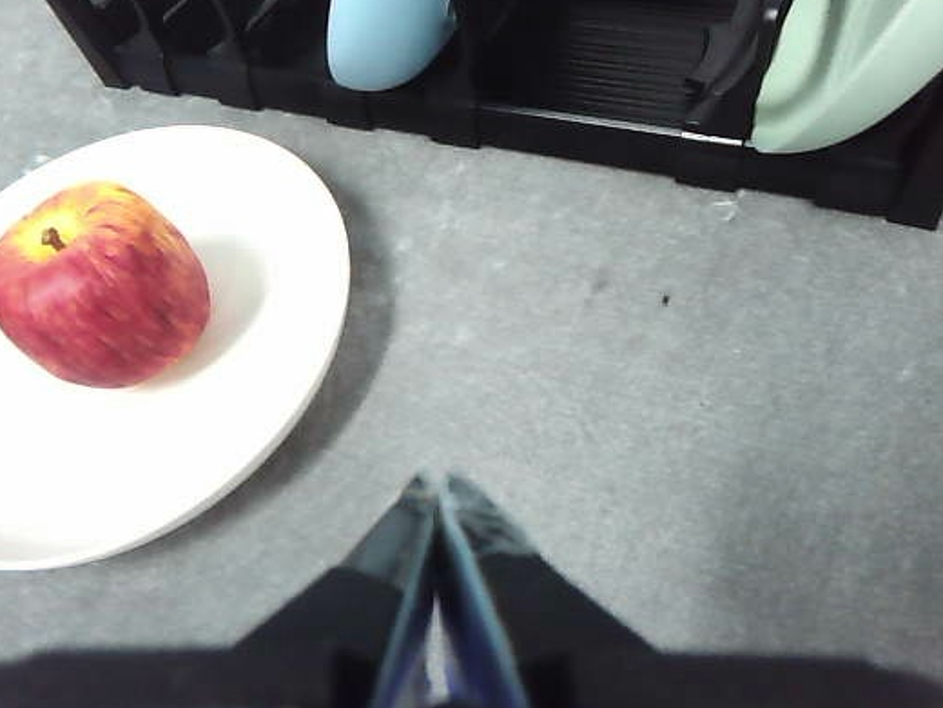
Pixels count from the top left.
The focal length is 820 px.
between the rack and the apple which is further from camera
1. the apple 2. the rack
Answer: 2
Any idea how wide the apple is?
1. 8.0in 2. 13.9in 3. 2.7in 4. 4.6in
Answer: 3
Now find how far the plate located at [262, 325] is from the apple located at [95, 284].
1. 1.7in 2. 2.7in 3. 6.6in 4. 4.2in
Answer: 2
